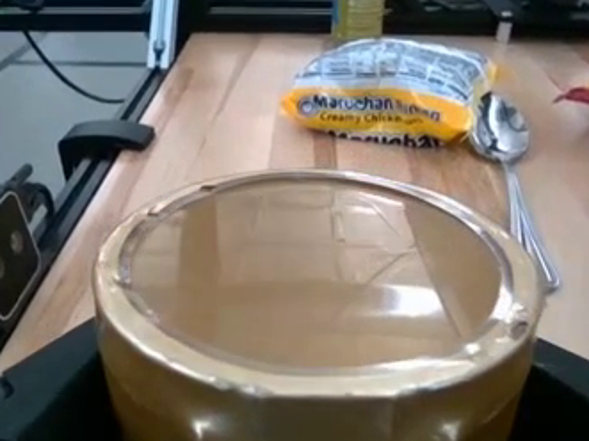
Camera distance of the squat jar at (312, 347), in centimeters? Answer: It's roughly 7.8 centimeters from the lens.
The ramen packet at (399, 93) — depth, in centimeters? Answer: Roughly 37.9 centimeters from the viewpoint.
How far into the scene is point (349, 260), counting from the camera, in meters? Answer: Looks like 0.094 meters.
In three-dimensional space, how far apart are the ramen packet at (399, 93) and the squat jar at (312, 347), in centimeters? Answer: That's roughly 32.3 centimeters.
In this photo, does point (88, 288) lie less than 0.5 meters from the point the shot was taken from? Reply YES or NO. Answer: YES.
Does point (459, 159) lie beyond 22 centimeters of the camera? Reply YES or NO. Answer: YES.
